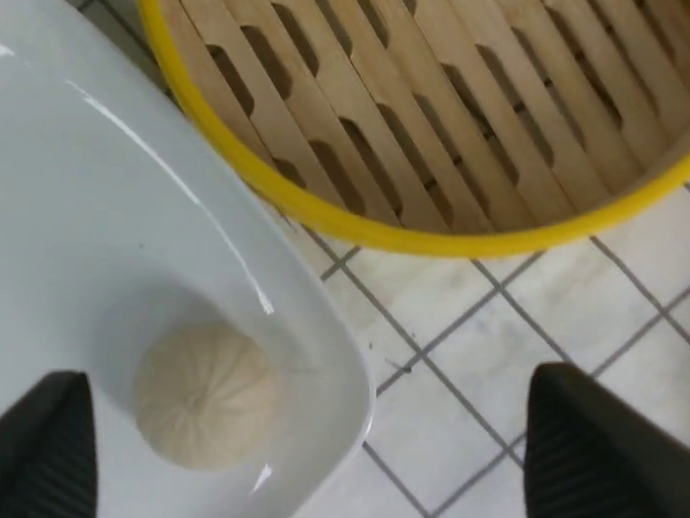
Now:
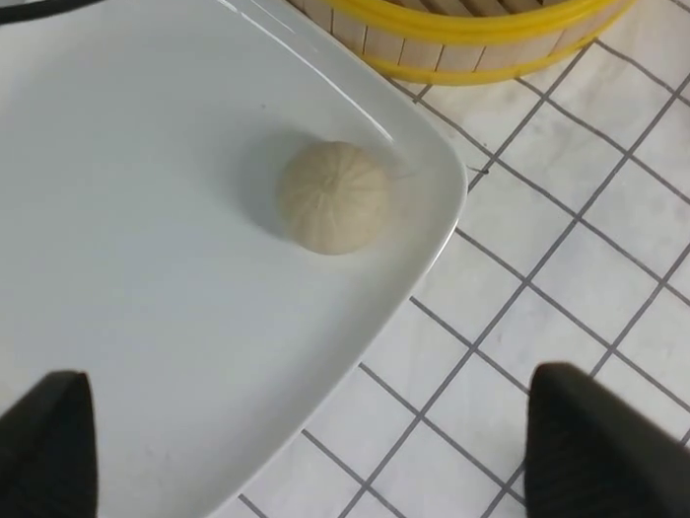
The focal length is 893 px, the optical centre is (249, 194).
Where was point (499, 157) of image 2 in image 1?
[427, 354]
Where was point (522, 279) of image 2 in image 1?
[425, 515]
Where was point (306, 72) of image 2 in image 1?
[202, 215]
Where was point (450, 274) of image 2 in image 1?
[341, 495]
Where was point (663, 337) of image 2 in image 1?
out of view
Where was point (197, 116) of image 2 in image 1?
[57, 250]
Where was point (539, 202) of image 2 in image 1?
[465, 422]
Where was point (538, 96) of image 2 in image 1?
[492, 284]
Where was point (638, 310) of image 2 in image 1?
out of view
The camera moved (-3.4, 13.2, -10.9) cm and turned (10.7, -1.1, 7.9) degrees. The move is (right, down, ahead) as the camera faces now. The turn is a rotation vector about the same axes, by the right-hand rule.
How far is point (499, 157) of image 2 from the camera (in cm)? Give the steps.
Match in image 1: (427, 354)
Lens distortion: small
Without the rotation = (427, 354) rotated by (-10.7, 1.1, -7.9) degrees = (488, 505)
Disparity in y = 505 - 157 = 348 px
Pixels from centre = 505 - 194 = 311 px
Depth = (focal length * move down - pixels from centre * move ahead) / disparity = (893 * 13.2 - 311 * (-10.9)) / 348 = (11787.6 - (-3389.9)) / 348 = 15177.5 / 348 = 43.6 cm
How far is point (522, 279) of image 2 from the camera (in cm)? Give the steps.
Match in image 1: (425, 515)
Lens distortion: small
Without the rotation = (425, 515) rotated by (-10.7, 1.1, -7.9) degrees = (518, 689)
Disparity in y = 689 - 279 = 410 px
Pixels from centre = 689 - 194 = 495 px
Depth = (focal length * move down - pixels from centre * move ahead) / disparity = (893 * 13.2 - 495 * (-10.9)) / 410 = (11787.6 - (-5395.5)) / 410 = 17183.1 / 410 = 41.9 cm
